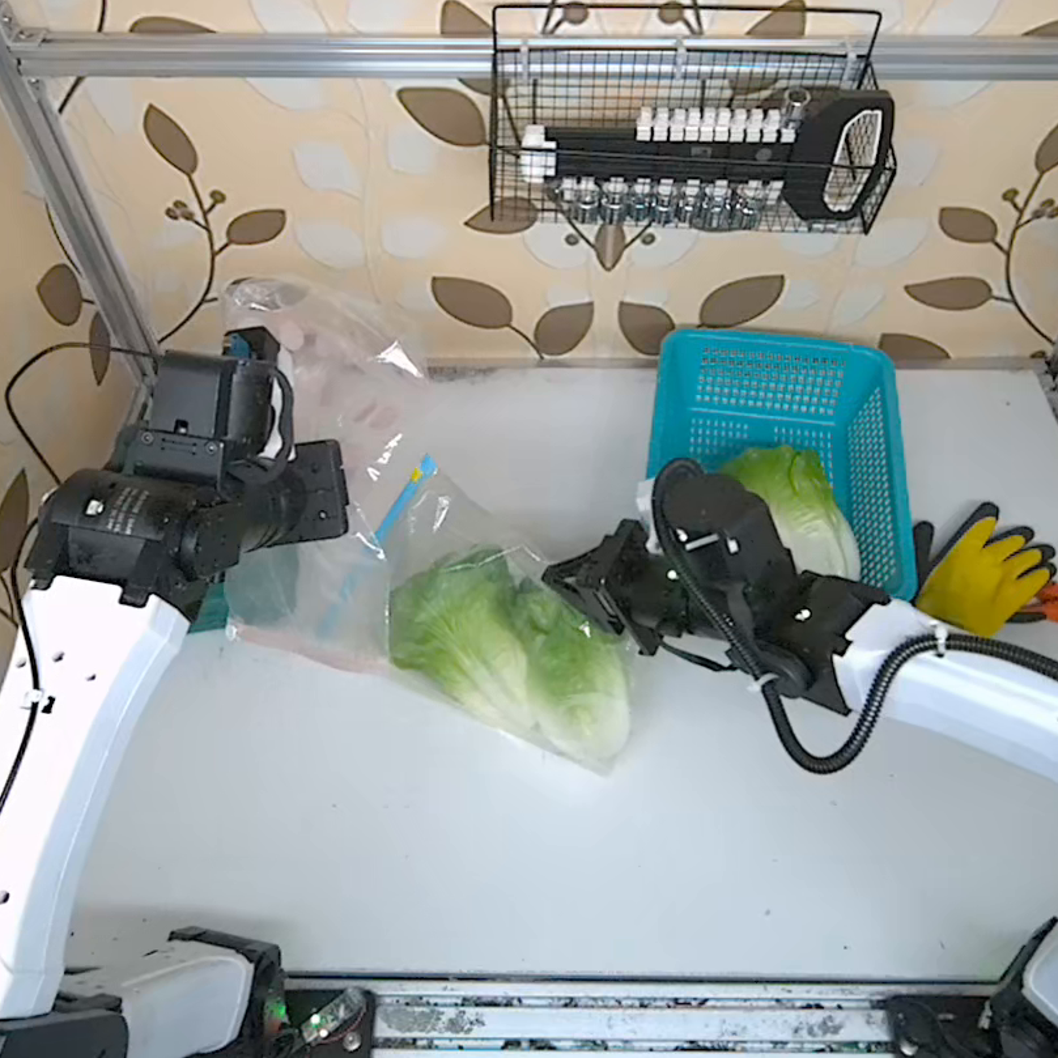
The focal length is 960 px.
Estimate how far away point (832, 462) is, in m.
1.127
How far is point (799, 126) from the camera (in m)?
0.832
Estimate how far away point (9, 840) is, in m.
0.403
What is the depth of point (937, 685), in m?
0.547
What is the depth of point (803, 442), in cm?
115.7
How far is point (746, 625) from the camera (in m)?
0.643
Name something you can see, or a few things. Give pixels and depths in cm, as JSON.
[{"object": "socket set black holder", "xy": [831, 154], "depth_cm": 85.3}]
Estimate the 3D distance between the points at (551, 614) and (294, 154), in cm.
58.1
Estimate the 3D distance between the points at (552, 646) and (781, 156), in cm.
47.6
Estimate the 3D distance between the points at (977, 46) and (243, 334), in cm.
74.7
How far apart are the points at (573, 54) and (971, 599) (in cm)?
66.4
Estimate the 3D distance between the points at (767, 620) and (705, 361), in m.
0.531
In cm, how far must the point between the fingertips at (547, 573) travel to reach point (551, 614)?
3.7
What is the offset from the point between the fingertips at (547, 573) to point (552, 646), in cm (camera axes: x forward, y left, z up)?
-0.1, -0.4, -6.2
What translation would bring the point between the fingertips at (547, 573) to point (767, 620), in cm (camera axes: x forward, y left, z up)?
-16.0, -15.0, -1.3
